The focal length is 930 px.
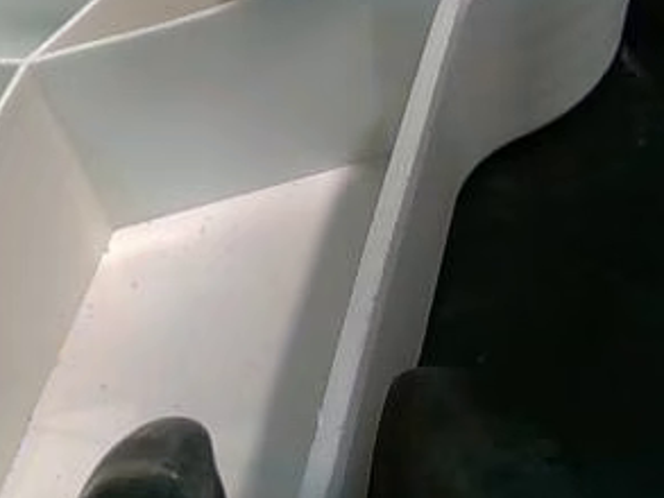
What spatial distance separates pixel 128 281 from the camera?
15.8 cm

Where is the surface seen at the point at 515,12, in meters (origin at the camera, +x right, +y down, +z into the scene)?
(0.023, -0.030, 0.127)

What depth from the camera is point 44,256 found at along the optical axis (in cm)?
14.7

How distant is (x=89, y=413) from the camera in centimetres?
14.0

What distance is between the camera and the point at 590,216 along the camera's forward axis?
0.137 meters

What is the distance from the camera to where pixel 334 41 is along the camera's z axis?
0.444 feet

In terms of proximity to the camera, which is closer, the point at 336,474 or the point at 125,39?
the point at 336,474

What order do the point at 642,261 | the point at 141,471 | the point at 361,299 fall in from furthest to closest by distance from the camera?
the point at 642,261, the point at 361,299, the point at 141,471

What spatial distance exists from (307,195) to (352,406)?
63 mm

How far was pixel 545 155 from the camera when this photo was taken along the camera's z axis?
5.78 inches

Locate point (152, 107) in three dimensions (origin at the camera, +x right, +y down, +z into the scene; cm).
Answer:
(-2.8, -2.2, 14.3)

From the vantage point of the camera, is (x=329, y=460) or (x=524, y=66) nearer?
(x=329, y=460)

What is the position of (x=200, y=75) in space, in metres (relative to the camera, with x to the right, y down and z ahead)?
(-0.020, -0.025, 0.138)

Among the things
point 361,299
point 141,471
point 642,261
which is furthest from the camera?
point 642,261

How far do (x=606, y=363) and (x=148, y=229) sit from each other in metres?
0.080

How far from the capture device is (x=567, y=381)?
12.5 centimetres

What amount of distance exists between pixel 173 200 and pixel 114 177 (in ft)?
0.035

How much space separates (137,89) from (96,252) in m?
0.034

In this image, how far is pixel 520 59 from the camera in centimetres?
13.4

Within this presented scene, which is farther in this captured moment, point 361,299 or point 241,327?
point 241,327

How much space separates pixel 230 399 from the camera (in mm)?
131

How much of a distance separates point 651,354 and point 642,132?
41mm

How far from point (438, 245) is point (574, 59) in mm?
34
